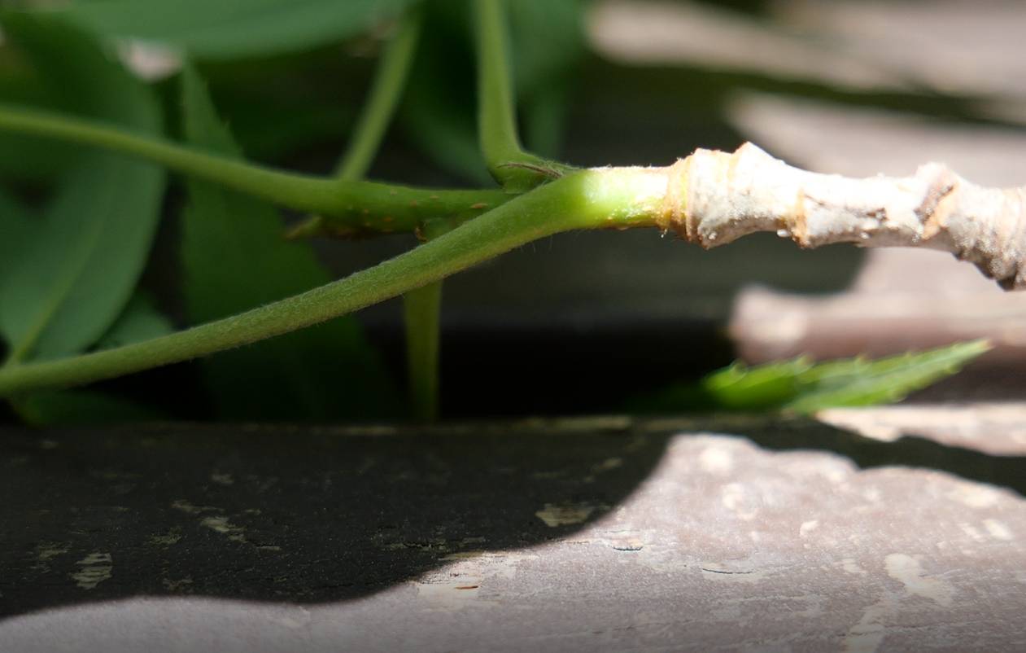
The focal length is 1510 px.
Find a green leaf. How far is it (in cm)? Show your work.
Location: (817, 383)
Edge pixels: (632, 408), (989, 349)
Apparent size = √((989 − 632)² + (408 − 349)²) = 362 px
Real size ≈ 3.6 cm
Depth = focal length × real size / apparent size = 1510 × 3.6 / 362 = 15.0 cm
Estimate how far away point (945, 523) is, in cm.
13.0
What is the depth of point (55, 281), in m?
0.155
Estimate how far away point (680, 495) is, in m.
0.133
